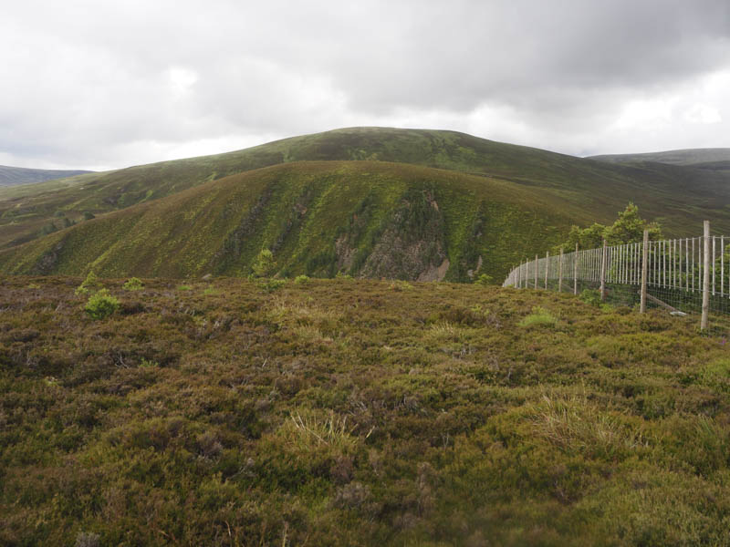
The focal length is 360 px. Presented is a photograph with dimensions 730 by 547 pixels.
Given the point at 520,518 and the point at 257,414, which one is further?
the point at 257,414

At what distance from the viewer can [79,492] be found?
3.67 meters

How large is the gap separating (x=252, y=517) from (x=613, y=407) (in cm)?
554

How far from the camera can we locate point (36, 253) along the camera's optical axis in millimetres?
71938

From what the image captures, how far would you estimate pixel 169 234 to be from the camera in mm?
71250

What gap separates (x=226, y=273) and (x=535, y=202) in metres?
64.1

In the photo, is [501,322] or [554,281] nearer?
[501,322]

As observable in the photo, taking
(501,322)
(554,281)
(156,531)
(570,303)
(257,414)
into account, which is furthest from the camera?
(554,281)

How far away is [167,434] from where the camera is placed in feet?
15.5

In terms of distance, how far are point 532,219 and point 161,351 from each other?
6873 centimetres

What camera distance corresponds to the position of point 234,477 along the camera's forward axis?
4148 mm

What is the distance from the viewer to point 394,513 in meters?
3.79

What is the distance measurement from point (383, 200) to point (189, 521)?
7242 cm

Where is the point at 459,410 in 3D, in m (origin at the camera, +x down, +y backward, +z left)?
(2.27, -5.89, -1.56)

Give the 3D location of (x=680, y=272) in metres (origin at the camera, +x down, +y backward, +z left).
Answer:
(-0.04, -11.30, -10.02)

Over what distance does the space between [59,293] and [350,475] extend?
16.2 meters

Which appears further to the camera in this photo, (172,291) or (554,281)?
(554,281)

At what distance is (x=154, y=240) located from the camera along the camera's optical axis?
70312 mm

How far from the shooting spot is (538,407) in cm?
572

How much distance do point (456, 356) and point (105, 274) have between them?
242ft

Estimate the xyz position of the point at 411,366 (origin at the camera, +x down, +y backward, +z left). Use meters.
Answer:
(2.06, -7.93, -1.05)

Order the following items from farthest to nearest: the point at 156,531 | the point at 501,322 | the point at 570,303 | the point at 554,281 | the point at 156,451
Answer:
the point at 554,281
the point at 570,303
the point at 501,322
the point at 156,451
the point at 156,531

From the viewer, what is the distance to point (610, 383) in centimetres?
672
